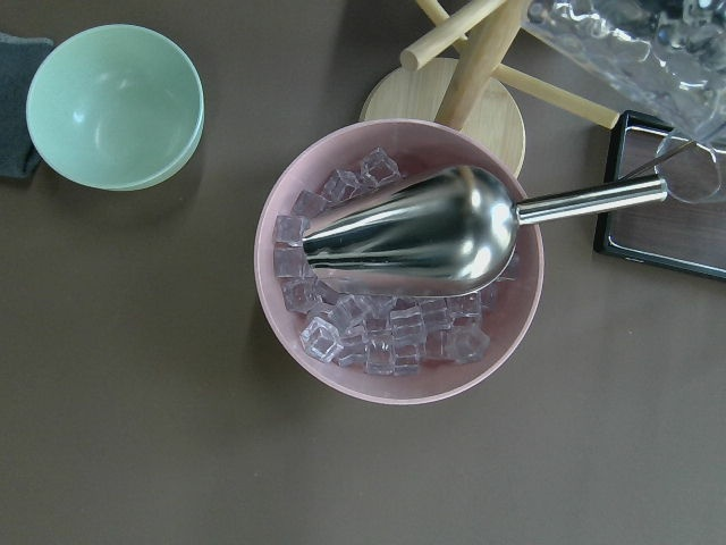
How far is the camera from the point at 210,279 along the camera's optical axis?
0.445 meters

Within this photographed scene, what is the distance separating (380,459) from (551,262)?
225 mm

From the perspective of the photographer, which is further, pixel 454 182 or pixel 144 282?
pixel 144 282

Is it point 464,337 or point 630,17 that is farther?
point 464,337

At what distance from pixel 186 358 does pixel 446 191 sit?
252mm

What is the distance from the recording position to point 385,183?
411 millimetres

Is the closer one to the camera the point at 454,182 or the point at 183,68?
the point at 454,182

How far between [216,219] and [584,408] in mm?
354

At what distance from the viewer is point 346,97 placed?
47.5cm

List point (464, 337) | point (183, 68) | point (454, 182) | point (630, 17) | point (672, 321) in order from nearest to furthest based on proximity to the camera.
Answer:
point (630, 17)
point (454, 182)
point (464, 337)
point (183, 68)
point (672, 321)

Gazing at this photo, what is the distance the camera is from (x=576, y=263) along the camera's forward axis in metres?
0.465

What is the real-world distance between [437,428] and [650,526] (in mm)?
195

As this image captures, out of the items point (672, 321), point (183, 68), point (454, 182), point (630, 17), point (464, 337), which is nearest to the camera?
point (630, 17)

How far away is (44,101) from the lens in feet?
1.346

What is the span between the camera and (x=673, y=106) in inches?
8.73

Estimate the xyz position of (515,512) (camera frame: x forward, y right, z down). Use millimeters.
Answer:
(431, 124, 199)

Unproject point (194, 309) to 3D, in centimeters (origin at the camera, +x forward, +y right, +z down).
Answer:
(44.0, -14.3, 3.2)

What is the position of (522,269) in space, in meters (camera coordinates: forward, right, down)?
(0.381, 0.115, -0.001)

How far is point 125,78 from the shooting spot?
0.441 m

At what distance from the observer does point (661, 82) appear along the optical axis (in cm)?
22.0

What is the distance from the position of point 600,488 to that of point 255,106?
0.442m

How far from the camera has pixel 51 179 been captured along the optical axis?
45.0cm

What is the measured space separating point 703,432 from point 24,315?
58.1 cm
